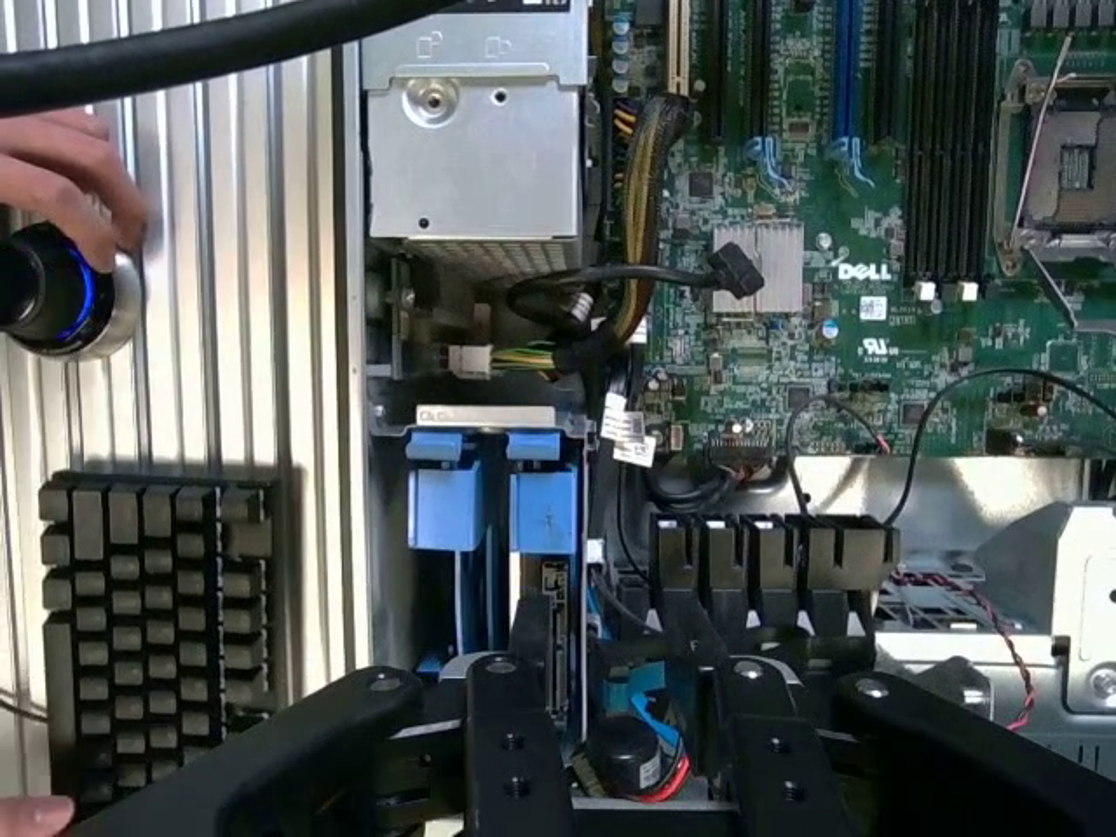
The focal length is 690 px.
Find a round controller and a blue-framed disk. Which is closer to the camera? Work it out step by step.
Round controller: at (53, 288), depth: about 33.2 cm
Blue-framed disk: at (449, 510), depth: about 22.2 cm
Compare the depths: 22.2 < 33.2
Answer: blue-framed disk
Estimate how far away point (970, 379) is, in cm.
34.7
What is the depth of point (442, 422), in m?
0.22
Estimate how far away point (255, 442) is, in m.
0.38
